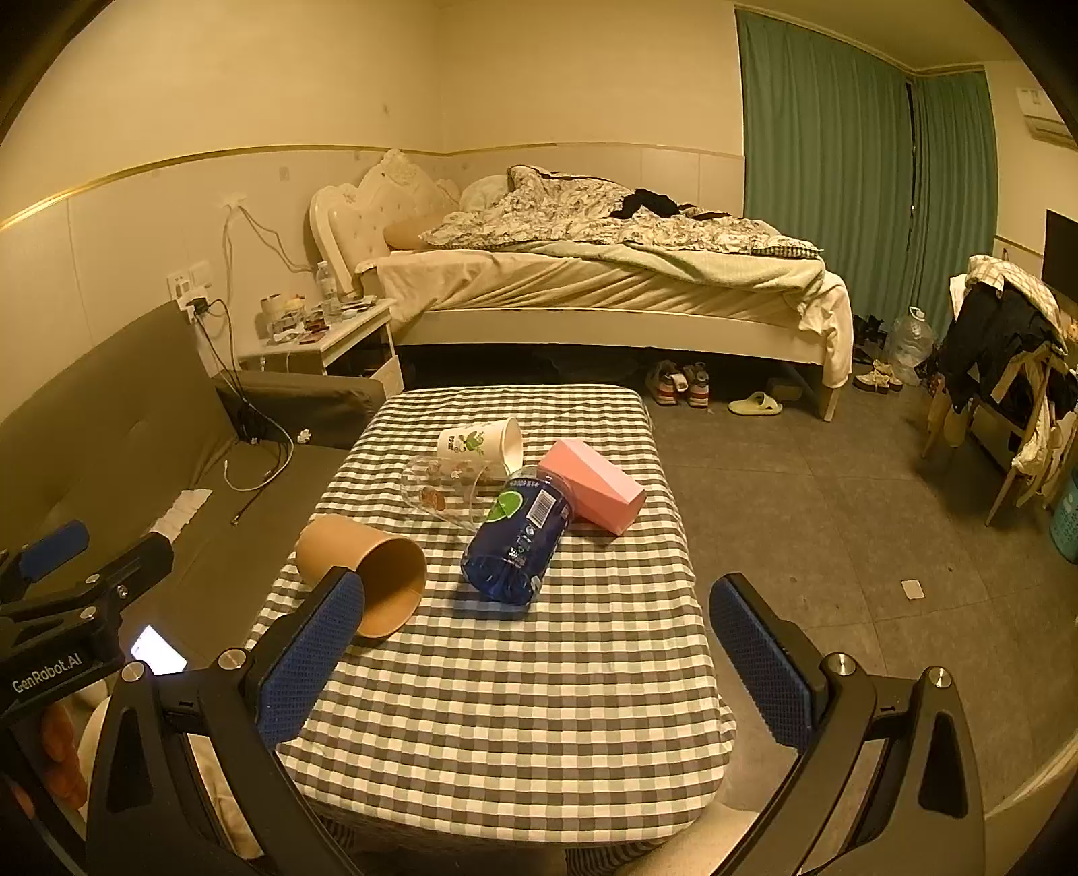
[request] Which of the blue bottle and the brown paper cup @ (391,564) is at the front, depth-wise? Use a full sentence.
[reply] Comparing how far the blue bottle and the brown paper cup @ (391,564) are from the camera, the nearer is the blue bottle.
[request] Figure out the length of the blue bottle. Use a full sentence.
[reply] The actual length of the blue bottle is close to 116 mm.
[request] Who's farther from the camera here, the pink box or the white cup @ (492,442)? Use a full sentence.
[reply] Of the pink box and the white cup @ (492,442), the more remote from the camera is the white cup.
